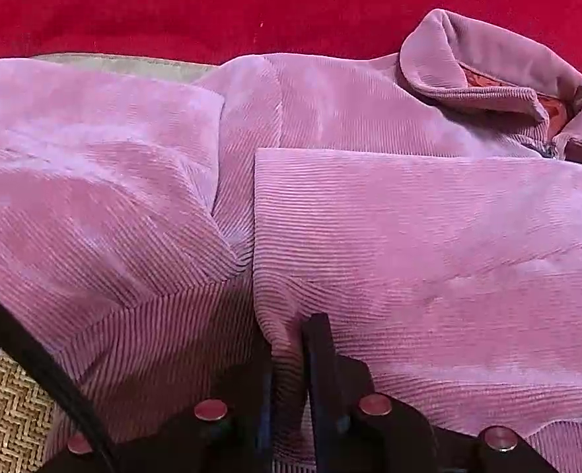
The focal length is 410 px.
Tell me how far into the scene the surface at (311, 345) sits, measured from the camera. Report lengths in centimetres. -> 11.1 cm
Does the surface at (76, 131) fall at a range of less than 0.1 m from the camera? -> No
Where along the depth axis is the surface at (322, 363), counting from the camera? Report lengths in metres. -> 0.102 m
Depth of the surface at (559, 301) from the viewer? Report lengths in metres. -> 0.140 m
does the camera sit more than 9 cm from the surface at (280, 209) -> Yes
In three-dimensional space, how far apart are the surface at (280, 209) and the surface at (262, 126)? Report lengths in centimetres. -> 6.3 cm
